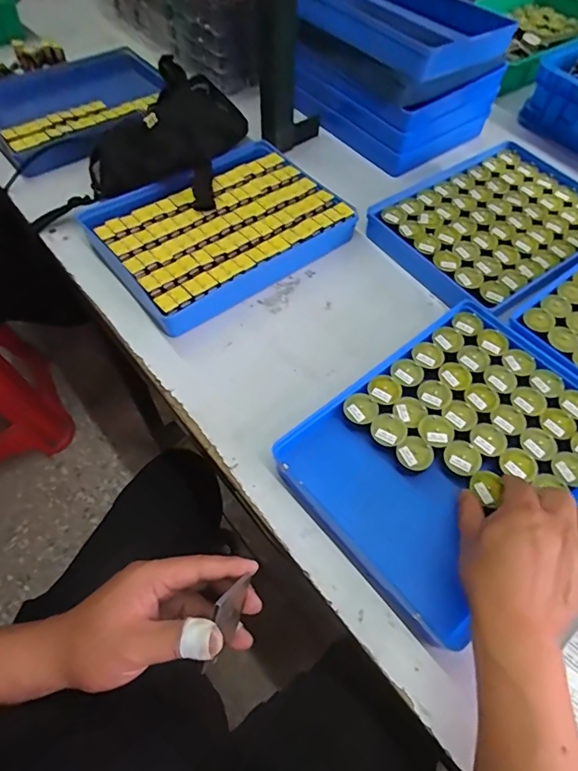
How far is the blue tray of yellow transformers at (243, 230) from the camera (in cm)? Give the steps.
Edge pixels: (119, 279), (310, 176)
True size ≈ 29.7 cm
Size in the image = √((310 − 119)² + (279 − 176)²) = 217 px
Focal length ≈ 460 px
Depth = focal length × true size ÷ size in the image = 460 × 29.7 ÷ 217 = 63.0 cm
